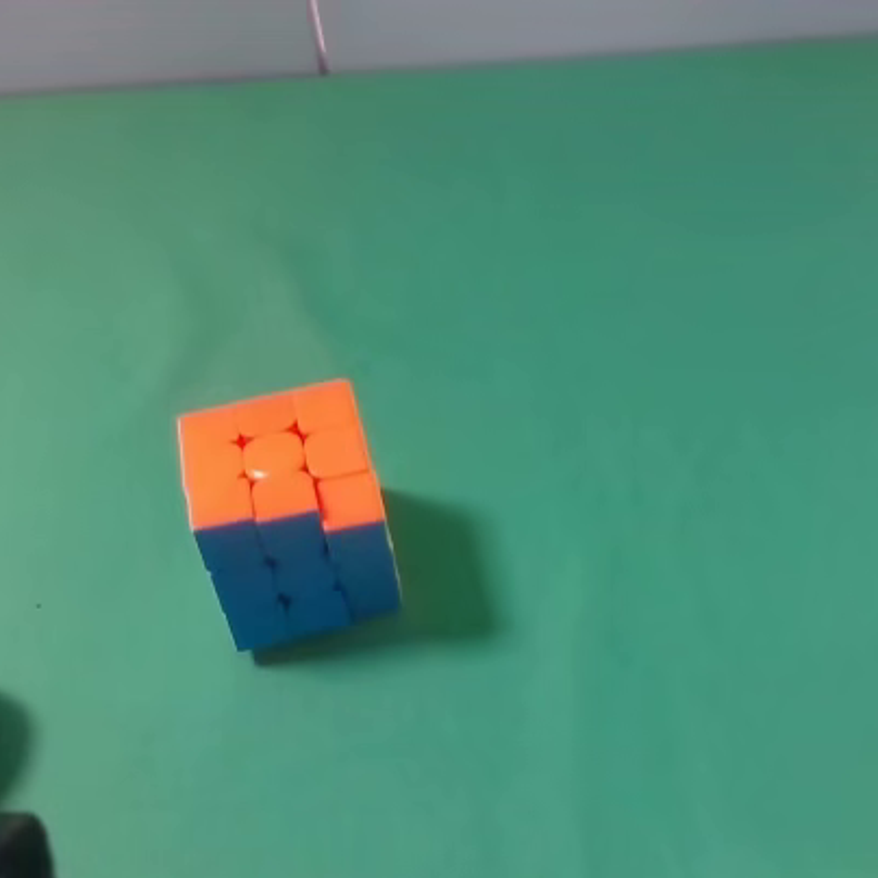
breadth of the cube at (285,505):
5.7cm
true length of the cube at (285,505):
8.1cm
